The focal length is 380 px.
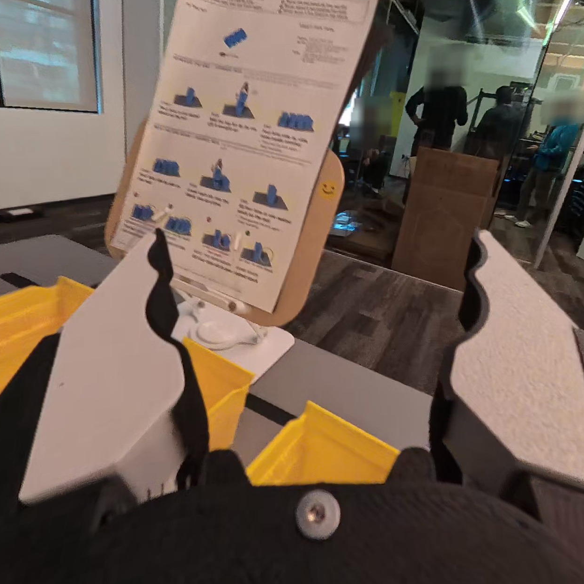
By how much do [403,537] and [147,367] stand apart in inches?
2.16

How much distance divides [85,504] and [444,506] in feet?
0.168

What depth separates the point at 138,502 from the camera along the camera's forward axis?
70 millimetres

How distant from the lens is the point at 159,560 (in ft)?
0.169

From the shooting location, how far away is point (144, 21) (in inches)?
115.09

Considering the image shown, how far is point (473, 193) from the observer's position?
238.9 centimetres

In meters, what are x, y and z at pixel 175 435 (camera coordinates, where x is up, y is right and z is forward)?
(-0.025, -0.021, 0.074)

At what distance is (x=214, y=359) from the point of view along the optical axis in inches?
17.57

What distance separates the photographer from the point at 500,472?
0.207 ft

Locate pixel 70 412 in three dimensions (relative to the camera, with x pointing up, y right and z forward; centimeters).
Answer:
(-2.0, -3.9, 7.4)

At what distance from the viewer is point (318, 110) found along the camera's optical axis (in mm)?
440

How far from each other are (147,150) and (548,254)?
14.809 feet

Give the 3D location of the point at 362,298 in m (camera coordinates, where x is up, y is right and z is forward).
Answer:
(-0.016, 0.473, 2.448)

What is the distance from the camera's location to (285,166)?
45.7 cm

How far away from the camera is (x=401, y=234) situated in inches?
108.26
